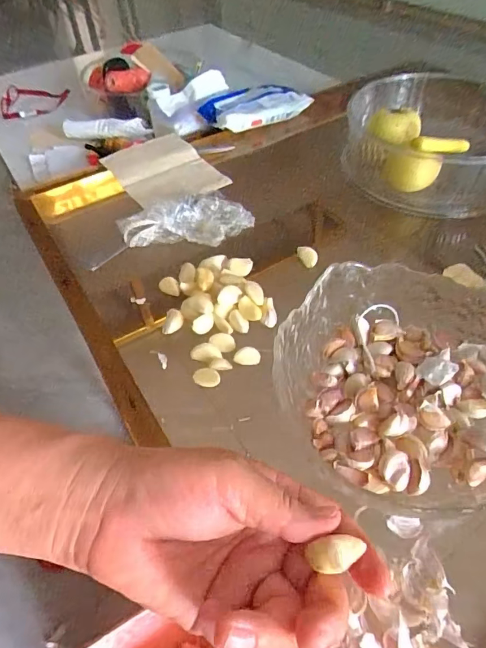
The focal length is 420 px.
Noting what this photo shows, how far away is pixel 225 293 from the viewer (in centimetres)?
41.1

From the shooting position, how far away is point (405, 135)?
548mm

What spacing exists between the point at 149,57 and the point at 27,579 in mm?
936

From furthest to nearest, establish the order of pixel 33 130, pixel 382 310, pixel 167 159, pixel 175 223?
pixel 33 130
pixel 167 159
pixel 175 223
pixel 382 310

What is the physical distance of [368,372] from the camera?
13.50 inches

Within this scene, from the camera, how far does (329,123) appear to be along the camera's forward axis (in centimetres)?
75.6

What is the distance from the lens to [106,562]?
192 mm

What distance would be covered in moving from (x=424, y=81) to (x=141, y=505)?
0.668 metres

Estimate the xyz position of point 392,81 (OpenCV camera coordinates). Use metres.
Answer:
(0.213, -0.346, 0.605)

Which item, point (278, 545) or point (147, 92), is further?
point (147, 92)

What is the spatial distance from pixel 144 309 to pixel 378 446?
662 mm

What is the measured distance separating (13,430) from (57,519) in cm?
5.2

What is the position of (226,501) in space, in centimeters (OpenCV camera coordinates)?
(-0.7, 8.2, 19.5)

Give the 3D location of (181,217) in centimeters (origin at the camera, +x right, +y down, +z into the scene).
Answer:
(-7.4, -12.8, 50.9)

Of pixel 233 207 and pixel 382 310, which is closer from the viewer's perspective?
pixel 382 310

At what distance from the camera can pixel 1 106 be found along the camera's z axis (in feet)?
2.988

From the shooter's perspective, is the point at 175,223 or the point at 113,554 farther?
the point at 175,223

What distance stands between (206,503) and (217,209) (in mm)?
392

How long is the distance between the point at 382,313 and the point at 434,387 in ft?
0.259

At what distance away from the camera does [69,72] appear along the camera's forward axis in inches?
39.12

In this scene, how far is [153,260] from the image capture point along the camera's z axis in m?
0.813

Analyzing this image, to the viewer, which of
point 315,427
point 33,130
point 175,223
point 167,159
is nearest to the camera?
point 315,427

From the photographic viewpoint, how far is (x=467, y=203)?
49.7 centimetres
